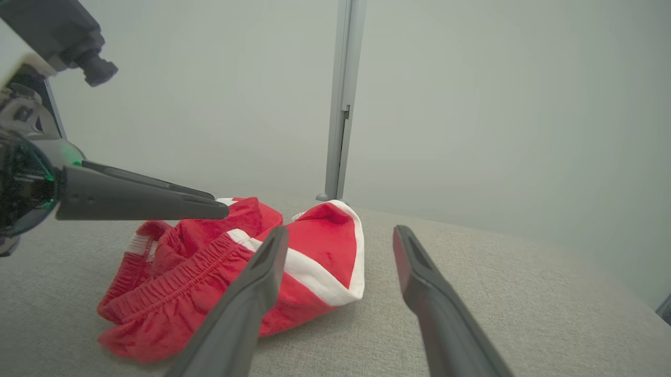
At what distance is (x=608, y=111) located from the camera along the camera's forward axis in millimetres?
545

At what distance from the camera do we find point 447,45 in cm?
56.4

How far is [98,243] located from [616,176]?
39.63 inches

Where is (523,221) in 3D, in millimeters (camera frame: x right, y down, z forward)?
(515, 35, 692)

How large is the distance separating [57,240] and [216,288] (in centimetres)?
25.8

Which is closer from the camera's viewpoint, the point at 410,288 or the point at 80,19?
the point at 410,288

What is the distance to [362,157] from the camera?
716 mm

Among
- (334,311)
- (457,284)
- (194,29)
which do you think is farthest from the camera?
(194,29)

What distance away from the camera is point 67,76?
786mm

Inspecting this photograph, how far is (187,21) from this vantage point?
65.8cm

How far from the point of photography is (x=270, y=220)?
0.905ft

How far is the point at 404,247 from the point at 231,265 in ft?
0.439

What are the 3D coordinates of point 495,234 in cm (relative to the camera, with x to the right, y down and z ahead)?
(26.6, 4.2, 42.2)

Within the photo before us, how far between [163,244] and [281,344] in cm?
12.7

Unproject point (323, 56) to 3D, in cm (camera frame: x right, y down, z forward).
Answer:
(-2.9, -38.3, 64.0)

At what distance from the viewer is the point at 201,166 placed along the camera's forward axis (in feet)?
2.778

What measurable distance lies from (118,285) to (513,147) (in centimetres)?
77.2

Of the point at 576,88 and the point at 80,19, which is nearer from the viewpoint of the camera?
the point at 80,19

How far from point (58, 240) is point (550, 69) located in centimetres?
89.3

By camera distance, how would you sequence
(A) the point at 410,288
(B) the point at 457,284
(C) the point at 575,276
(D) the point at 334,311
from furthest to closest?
(C) the point at 575,276 → (B) the point at 457,284 → (D) the point at 334,311 → (A) the point at 410,288

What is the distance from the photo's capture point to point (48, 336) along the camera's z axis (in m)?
0.186

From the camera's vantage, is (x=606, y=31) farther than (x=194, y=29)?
No

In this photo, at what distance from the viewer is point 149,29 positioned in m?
0.683
